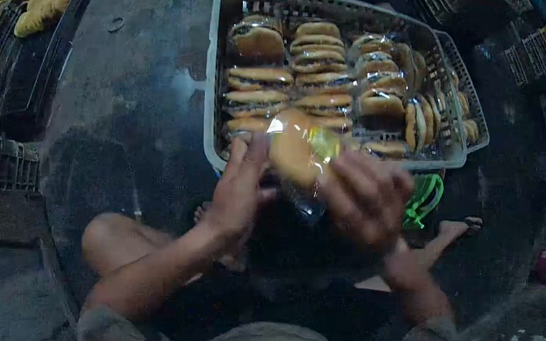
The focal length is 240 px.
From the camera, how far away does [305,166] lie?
0.808 ft

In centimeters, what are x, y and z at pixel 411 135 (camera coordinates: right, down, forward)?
(33.1, -8.3, 50.7)

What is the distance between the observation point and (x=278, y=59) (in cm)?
53.2

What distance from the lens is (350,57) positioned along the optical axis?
0.53 metres

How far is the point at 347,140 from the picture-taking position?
48.5 centimetres

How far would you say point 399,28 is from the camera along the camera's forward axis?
0.51 meters

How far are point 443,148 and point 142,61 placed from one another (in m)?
1.01

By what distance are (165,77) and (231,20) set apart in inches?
16.83

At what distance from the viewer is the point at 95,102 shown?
0.71 m

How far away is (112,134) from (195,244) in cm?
70.6

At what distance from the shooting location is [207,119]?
37.4 centimetres

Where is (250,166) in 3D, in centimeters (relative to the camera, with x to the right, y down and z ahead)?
(-2.2, -0.4, 23.1)

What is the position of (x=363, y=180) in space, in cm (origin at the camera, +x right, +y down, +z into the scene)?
(8.6, 0.9, 22.0)

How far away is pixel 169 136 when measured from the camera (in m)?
0.73

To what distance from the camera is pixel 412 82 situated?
0.52 meters
